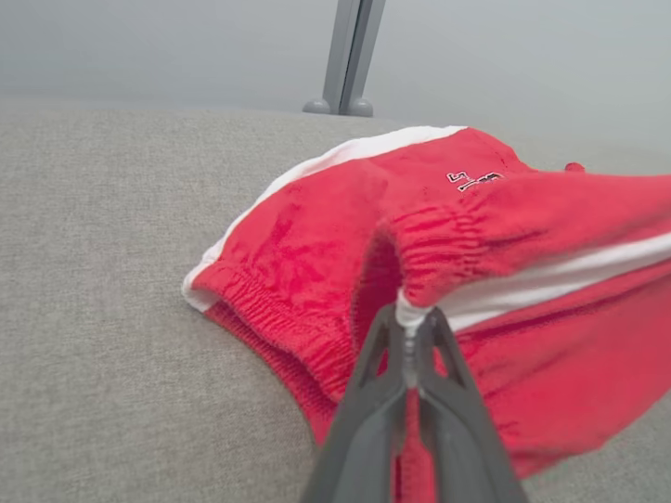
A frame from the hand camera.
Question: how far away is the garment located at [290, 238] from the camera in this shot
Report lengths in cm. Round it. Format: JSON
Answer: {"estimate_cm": 23}

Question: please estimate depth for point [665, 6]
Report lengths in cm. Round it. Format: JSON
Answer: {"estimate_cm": 71}

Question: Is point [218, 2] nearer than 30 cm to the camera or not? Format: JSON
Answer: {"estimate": false}

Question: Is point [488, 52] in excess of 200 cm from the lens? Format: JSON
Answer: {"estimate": false}

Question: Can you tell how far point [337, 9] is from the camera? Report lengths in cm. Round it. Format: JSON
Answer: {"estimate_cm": 62}

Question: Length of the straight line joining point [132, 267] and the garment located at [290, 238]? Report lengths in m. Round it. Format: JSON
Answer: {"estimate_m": 0.07}

